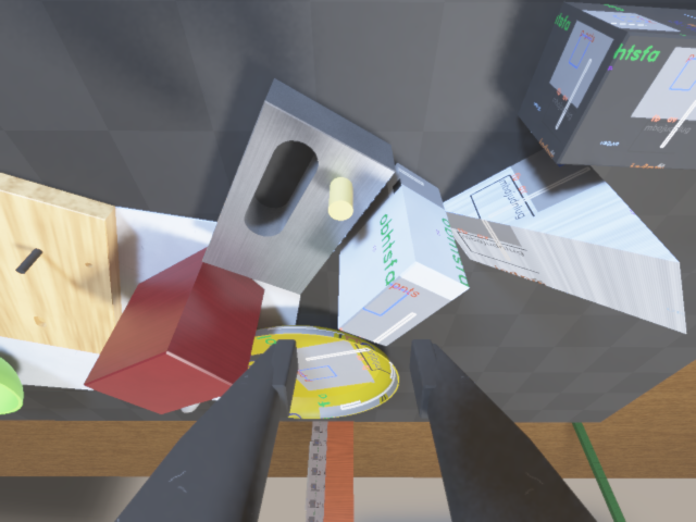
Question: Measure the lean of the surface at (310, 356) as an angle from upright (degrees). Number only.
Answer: 90

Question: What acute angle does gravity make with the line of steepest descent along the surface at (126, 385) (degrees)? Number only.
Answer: 90

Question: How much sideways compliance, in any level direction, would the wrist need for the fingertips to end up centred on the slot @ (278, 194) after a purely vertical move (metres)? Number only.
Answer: 0.037

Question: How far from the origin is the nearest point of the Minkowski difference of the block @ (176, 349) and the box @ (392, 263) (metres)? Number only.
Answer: 0.083

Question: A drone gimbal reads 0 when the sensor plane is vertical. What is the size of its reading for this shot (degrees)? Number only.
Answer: 44

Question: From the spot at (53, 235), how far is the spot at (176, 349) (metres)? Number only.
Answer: 0.114

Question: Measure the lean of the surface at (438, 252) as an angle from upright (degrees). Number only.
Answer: 0

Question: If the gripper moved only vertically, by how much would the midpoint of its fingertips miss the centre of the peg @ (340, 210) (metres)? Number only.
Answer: 0.007

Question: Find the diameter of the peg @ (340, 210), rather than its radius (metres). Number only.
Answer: 0.011

